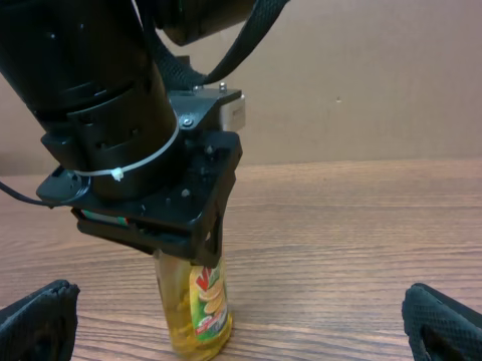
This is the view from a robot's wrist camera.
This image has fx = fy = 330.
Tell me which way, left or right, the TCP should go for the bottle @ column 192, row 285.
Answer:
It's left for the bottle @ column 192, row 285.
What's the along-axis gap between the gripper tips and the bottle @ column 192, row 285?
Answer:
Roughly 0.11 m.
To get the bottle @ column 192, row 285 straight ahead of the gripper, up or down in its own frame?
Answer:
It's down.
